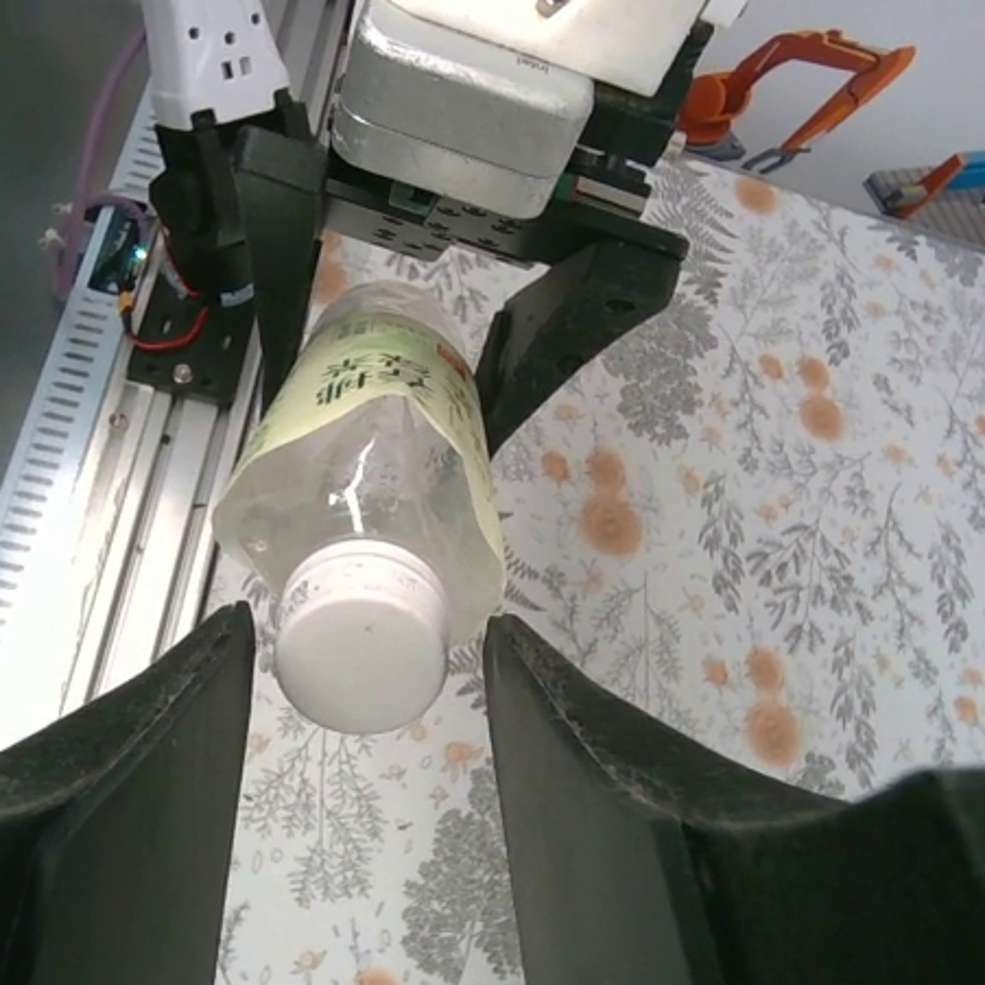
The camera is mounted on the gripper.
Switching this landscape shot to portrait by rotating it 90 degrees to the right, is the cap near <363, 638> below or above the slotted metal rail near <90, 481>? Below
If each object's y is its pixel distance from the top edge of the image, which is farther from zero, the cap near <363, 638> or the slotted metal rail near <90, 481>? The cap
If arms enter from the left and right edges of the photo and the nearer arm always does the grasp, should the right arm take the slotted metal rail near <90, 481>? No
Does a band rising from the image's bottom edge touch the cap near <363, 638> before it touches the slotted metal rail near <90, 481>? Yes
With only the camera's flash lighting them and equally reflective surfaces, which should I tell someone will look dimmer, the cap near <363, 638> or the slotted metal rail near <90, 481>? The slotted metal rail
